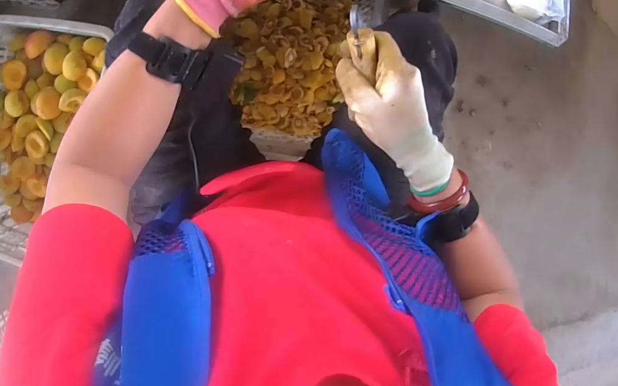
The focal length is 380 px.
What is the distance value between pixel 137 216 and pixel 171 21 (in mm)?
314

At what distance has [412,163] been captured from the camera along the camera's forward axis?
0.342 meters

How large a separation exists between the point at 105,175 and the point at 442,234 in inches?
12.86

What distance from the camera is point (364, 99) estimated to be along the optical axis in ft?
1.055

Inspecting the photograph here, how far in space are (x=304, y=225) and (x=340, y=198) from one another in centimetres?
10.6

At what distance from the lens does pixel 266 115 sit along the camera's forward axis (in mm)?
806

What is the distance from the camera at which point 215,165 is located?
471 mm

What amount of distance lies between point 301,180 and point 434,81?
8.59 inches

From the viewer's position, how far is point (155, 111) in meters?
0.316

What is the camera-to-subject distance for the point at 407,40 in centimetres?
45.2

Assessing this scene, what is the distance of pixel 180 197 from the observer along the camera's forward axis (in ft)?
1.329

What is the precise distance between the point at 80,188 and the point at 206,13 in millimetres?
192

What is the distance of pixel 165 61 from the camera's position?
0.297 m

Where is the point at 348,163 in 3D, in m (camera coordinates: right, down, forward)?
(0.047, -0.034, 0.439)

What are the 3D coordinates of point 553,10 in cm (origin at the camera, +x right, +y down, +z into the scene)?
(39.0, -28.5, 45.2)

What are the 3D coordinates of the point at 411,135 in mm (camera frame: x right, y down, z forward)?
(92, -51, 329)

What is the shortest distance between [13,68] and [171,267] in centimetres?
74.3

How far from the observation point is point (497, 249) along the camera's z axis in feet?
1.215
